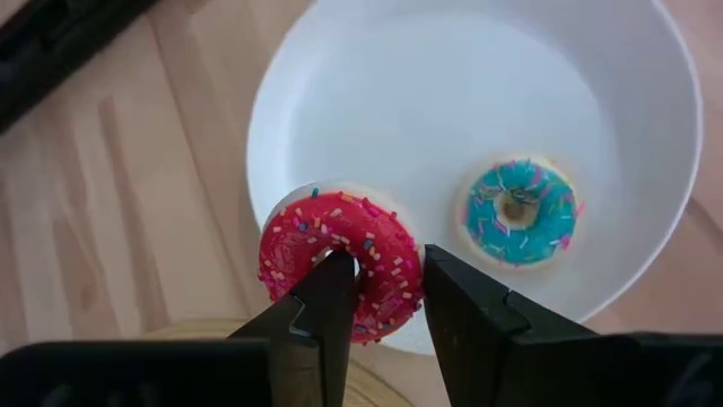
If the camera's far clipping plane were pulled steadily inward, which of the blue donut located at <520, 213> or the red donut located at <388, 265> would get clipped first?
the blue donut

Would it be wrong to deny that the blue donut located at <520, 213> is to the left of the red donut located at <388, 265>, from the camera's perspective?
no

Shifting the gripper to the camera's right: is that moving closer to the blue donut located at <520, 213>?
yes

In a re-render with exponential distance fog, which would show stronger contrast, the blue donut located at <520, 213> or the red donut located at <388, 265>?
the red donut

